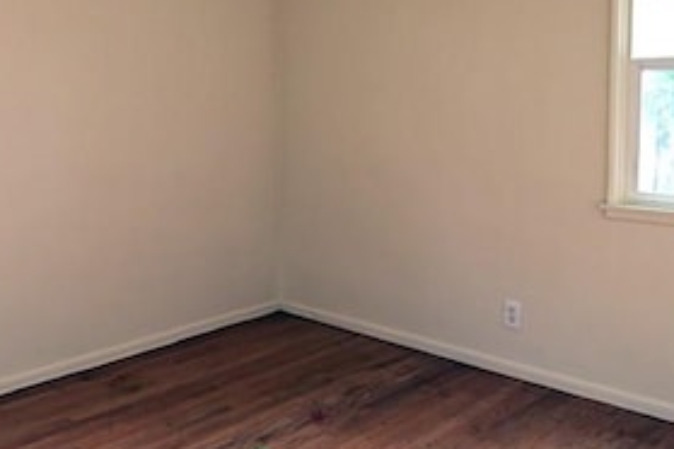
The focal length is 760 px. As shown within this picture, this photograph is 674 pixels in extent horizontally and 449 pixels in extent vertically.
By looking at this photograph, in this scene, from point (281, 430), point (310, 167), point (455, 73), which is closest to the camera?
point (281, 430)

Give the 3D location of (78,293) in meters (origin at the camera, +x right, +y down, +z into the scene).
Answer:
(-1.29, 0.34, 3.66)

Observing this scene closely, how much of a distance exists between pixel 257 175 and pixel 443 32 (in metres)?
1.39

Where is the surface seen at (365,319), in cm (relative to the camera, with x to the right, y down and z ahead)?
(13, 52, 440)

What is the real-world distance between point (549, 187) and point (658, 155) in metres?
0.45

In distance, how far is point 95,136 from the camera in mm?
3611

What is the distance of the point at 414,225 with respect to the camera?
412 centimetres

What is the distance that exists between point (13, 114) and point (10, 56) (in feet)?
0.87

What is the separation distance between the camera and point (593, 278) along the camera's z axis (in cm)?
360

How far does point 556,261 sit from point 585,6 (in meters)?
1.14

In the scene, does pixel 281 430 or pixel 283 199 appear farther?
pixel 283 199

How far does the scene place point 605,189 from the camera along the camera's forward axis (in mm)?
3485

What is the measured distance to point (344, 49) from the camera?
4.20 metres

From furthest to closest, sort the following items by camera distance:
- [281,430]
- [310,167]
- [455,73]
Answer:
[310,167] → [455,73] → [281,430]

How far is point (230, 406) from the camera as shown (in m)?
3.41

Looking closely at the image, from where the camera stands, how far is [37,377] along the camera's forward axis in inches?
138

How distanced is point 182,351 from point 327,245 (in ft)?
3.43

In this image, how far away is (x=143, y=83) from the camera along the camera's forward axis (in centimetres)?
379

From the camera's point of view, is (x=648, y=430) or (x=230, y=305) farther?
(x=230, y=305)

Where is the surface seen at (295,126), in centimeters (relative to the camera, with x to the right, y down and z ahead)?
(-26, -59, 451)

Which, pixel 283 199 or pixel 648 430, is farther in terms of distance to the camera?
pixel 283 199

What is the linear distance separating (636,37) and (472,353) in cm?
167

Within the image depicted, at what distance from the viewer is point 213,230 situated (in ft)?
14.2
